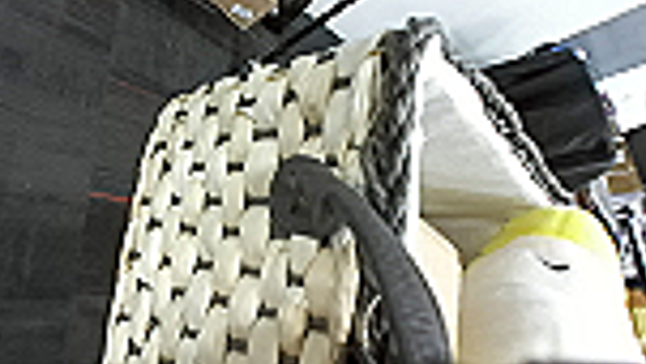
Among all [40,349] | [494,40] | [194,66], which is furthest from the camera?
[494,40]

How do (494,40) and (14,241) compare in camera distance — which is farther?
(494,40)

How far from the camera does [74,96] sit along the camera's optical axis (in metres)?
0.894

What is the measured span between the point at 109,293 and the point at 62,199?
23.1 centimetres

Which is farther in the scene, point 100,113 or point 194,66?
point 194,66

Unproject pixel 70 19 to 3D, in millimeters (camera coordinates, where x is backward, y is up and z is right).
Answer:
(-938, 403, -625)

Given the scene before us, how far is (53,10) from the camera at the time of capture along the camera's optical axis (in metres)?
0.913

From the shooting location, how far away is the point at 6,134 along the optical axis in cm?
76.2

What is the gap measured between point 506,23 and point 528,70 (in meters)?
0.320

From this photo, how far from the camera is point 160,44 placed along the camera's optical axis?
112.7cm

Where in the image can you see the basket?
[237, 263]

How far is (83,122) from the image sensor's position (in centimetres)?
89.1

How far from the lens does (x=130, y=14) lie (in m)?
1.073

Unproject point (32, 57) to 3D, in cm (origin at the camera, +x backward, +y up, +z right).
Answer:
(-84.4, 27.9, -65.4)

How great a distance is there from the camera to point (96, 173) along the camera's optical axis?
87.7cm

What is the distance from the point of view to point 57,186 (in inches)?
31.74

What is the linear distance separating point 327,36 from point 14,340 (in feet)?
4.938

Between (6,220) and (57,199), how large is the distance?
0.332ft
